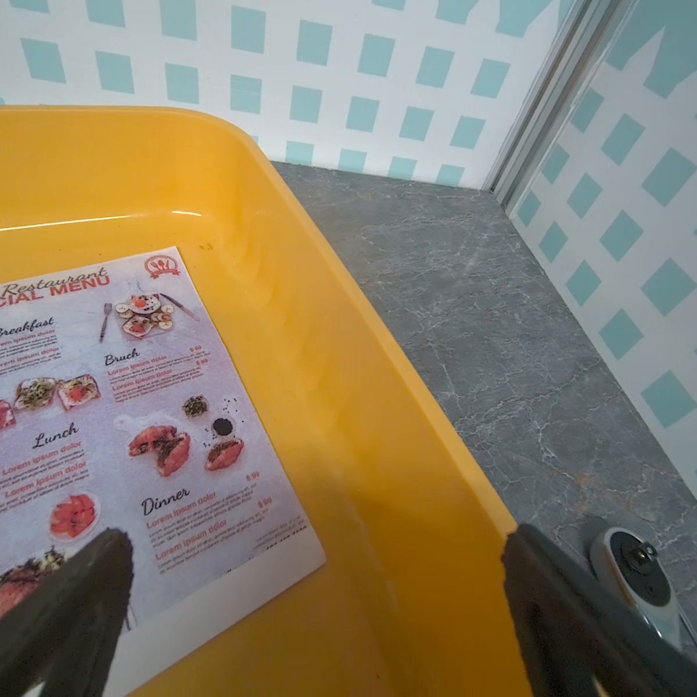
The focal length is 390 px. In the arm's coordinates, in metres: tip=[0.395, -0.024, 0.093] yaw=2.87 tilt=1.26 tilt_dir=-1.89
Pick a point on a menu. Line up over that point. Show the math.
Menu: pixel (87, 424)
Going straight down, the gripper lands at: (283, 631)
Offset right in the image ≈ -0.100 m
Offset up in the image ≈ 0.071 m
Image right, in the arm's axes = (cos(yaw), sin(yaw)) = (cos(2.87), sin(2.87)) = (-0.963, 0.268)
Image up, in the arm's axes = (-sin(yaw), cos(yaw)) = (-0.268, -0.963)
Move = offset right × image right + offset up × image up = -0.100 × (-0.963, 0.268) + 0.071 × (-0.268, -0.963) = (0.077, -0.095) m
Goal = tip + move = (0.395, -0.024) + (0.077, -0.095) = (0.472, -0.119) m
Length of the move = √(0.077² + (-0.095)²) = 0.122 m
Lined up already (within 0.02 m)? 0.122 ≥ 0.02, so no
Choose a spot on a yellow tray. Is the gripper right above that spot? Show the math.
Yellow tray: pixel (396, 620)
Going straight down, the gripper lands at: (283, 631)
Offset right in the image ≈ 0.045 m
Offset up in the image ≈ 0.005 m
Image right, in the arm's axes = (cos(yaw), sin(yaw)) = (cos(2.87), sin(2.87)) = (-0.963, 0.268)
Image up, in the arm's axes = (-sin(yaw), cos(yaw)) = (-0.268, -0.963)
Move = offset right × image right + offset up × image up = 0.045 × (-0.963, 0.268) + 0.005 × (-0.268, -0.963) = (-0.045, 0.007) m
Goal = tip + move = (0.395, -0.024) + (-0.045, 0.007) = (0.350, -0.017) m
Length of the move = √((-0.045)² + 0.007²) = 0.046 m
Lined up (within 0.02 m)? 0.046 ≥ 0.02, so no
